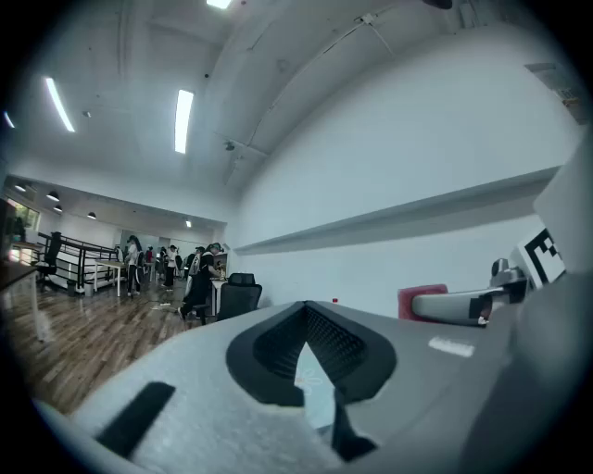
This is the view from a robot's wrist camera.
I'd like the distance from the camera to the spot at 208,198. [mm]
3048
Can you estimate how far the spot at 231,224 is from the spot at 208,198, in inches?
34.5
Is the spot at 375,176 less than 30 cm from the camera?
no
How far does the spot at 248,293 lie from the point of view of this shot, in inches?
63.4
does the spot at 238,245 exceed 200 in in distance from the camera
no
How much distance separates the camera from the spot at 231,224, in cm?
335.7
